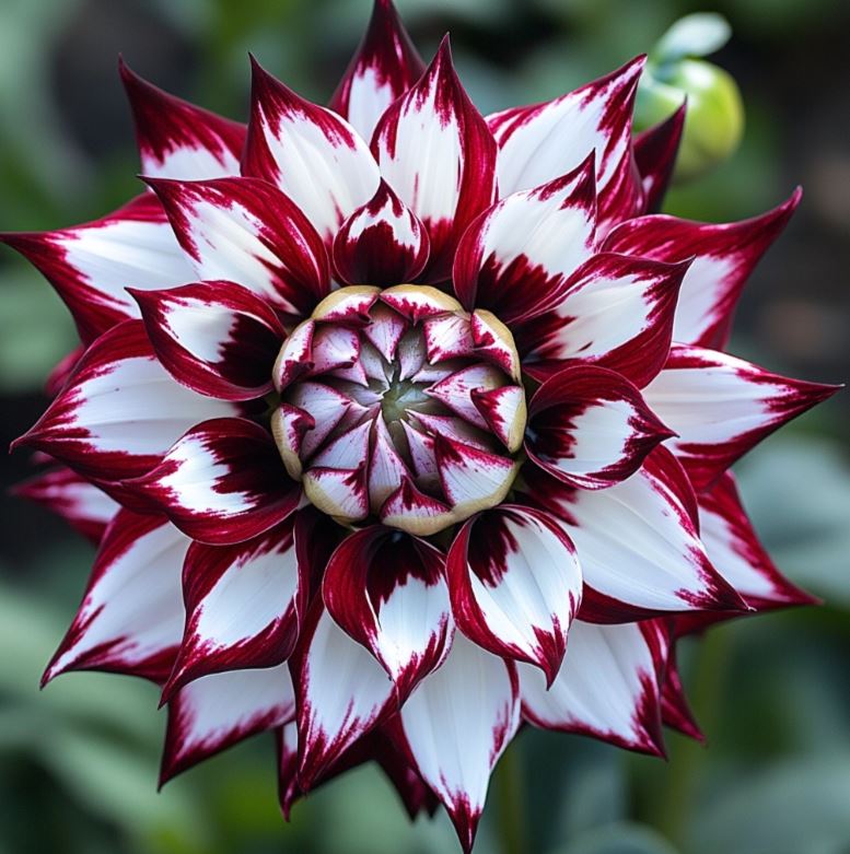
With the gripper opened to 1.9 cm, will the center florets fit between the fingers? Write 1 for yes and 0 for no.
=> 0
